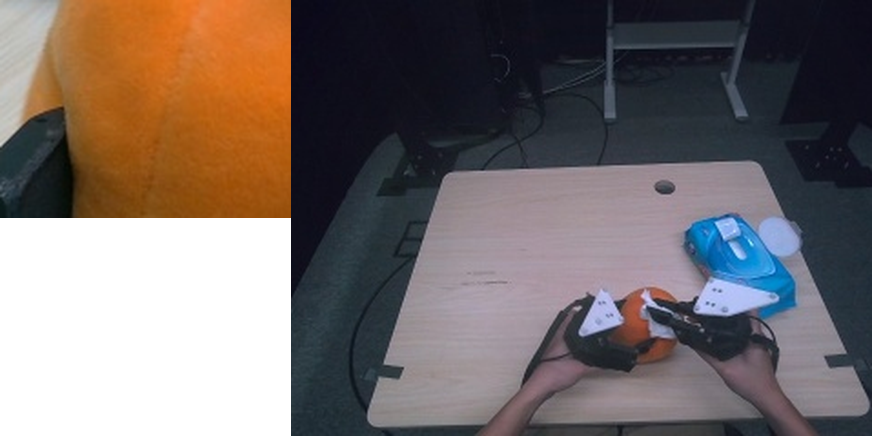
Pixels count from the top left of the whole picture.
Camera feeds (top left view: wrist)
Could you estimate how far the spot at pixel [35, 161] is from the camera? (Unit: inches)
2.9 inches.
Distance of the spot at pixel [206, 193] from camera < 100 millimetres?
Yes.
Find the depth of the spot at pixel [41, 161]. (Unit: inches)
2.9 inches.
